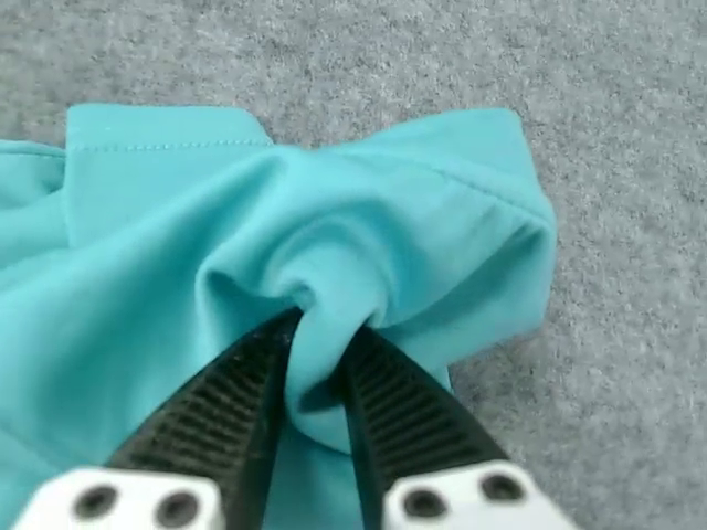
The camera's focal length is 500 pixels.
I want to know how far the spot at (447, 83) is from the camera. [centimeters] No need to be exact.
19

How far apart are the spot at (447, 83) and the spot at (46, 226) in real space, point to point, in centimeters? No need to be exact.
15

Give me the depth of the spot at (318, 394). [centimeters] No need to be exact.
12

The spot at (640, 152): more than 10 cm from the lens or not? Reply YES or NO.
YES

